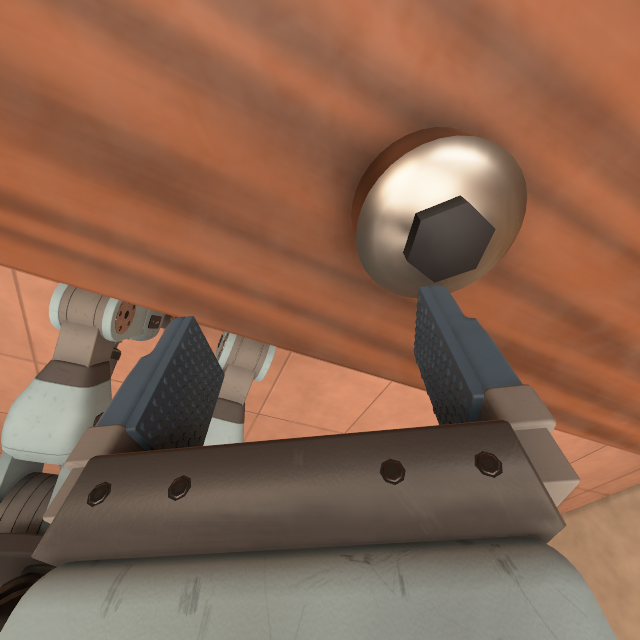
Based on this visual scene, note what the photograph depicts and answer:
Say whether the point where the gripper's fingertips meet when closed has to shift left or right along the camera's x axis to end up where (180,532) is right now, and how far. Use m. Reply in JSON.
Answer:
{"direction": "left", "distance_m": 0.021}

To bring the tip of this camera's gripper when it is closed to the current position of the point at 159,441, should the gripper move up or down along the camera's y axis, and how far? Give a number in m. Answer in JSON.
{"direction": "down", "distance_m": 0.031}

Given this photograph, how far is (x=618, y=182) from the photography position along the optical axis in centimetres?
19.7

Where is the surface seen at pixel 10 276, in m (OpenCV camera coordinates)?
(-1.174, -0.165, 1.131)

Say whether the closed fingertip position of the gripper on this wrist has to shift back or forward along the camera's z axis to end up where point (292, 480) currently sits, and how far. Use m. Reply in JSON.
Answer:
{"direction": "back", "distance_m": 0.072}

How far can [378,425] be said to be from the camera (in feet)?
5.874

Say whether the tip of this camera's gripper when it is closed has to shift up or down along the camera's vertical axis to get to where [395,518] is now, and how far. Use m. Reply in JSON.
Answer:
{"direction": "down", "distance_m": 0.027}

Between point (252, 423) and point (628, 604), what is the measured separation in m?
3.077

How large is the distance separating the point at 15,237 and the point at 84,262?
4.5cm

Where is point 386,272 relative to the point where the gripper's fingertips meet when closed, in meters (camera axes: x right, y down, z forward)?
(0.047, -0.037, 0.058)

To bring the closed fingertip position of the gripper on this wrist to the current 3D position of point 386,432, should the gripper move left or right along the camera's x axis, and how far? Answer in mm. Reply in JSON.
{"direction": "right", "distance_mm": 18}

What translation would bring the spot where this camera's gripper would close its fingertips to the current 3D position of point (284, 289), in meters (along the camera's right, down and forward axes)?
(-0.025, -0.032, 0.117)

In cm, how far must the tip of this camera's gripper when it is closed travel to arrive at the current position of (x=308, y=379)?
142.0

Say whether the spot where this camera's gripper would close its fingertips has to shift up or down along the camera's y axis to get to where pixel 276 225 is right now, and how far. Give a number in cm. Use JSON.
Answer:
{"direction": "up", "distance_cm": 7.5}

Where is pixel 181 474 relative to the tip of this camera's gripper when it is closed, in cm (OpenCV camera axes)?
(-2.5, 2.6, -6.8)

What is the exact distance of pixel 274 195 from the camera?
0.659 ft

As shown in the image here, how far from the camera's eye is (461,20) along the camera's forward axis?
14.9 cm

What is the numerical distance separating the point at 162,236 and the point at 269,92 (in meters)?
0.121

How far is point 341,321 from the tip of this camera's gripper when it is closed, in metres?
0.141

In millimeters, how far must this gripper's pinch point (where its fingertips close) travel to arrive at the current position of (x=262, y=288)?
129
